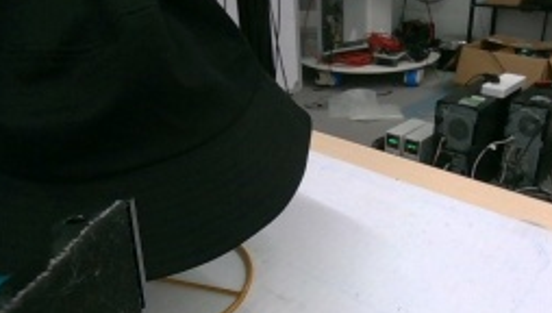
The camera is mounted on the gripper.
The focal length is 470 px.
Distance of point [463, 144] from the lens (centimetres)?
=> 166 centimeters or so.
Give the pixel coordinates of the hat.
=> [92, 98]
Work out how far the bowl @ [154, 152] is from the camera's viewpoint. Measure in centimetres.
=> No bowl in view, so I can't say.
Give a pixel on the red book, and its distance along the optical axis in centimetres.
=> I can't answer that: there isn't a red book in the photo.
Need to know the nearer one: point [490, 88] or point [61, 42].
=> point [61, 42]
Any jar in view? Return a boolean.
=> false
